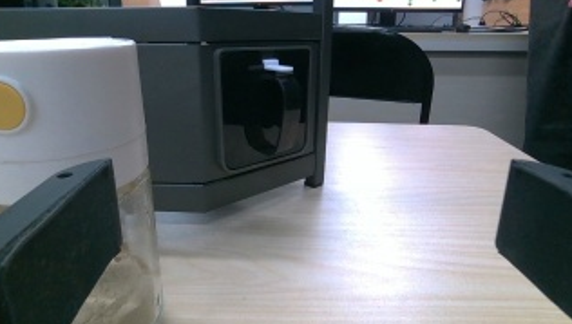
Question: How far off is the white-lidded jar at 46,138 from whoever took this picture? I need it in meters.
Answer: 0.118 meters from the camera.

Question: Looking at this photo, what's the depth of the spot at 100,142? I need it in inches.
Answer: I'd estimate 5.0 inches.

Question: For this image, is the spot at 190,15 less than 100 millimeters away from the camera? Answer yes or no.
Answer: no

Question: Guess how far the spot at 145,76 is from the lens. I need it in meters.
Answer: 0.239 meters.

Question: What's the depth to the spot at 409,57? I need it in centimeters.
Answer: It's roughly 89.2 centimeters from the lens.

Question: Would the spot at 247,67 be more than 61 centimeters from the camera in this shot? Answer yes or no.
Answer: no

